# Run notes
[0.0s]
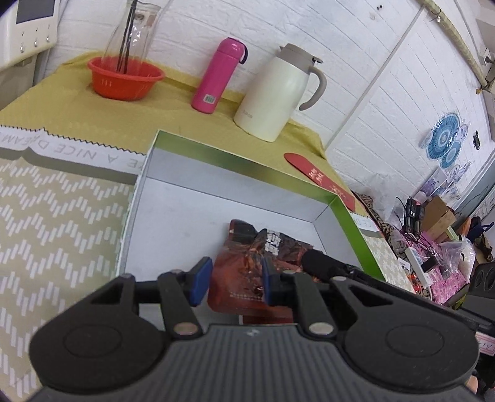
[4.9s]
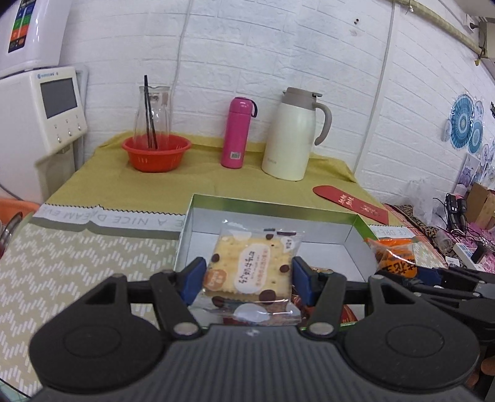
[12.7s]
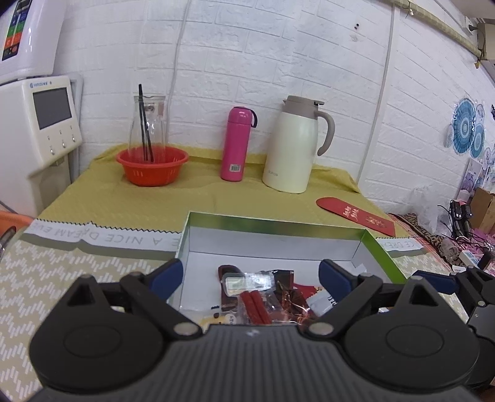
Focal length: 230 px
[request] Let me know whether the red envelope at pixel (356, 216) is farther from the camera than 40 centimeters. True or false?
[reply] true
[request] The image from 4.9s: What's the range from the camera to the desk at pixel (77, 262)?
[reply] Approximately 24 centimeters.
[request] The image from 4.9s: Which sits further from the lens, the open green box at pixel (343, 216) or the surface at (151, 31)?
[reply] The surface at (151, 31) is further away.
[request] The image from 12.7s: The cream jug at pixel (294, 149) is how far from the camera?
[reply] Its depth is about 58 centimeters.
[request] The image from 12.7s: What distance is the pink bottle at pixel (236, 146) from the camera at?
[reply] Looks like 59 centimeters.
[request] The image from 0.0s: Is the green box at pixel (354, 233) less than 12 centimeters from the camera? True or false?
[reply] false
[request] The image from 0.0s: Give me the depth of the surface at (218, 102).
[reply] 59 centimeters, roughly.
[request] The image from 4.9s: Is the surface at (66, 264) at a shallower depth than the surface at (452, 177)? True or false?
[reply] true
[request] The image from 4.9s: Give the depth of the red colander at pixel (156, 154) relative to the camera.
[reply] Somewhere near 48 centimeters.
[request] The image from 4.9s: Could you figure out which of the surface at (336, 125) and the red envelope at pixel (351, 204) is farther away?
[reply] The surface at (336, 125) is more distant.
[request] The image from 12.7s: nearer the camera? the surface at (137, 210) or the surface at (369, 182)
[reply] The closer one is the surface at (137, 210).
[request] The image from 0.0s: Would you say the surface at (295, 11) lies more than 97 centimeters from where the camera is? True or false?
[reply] false
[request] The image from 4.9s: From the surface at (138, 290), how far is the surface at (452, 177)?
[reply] My estimate is 151 centimeters.
